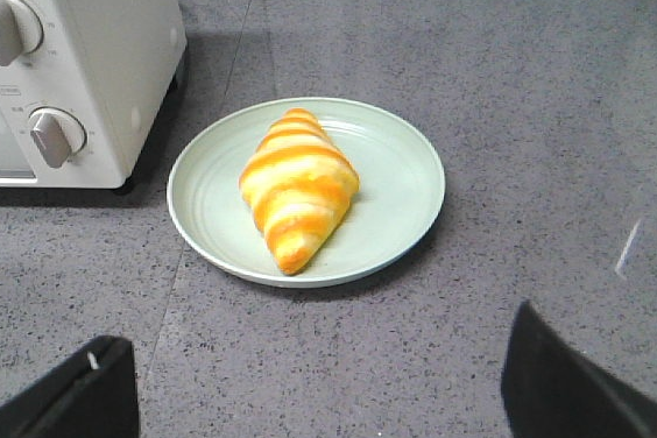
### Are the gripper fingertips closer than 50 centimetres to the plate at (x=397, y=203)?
Yes.

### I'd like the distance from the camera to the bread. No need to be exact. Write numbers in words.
Thirty-eight centimetres.

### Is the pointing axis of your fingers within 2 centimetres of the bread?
No.

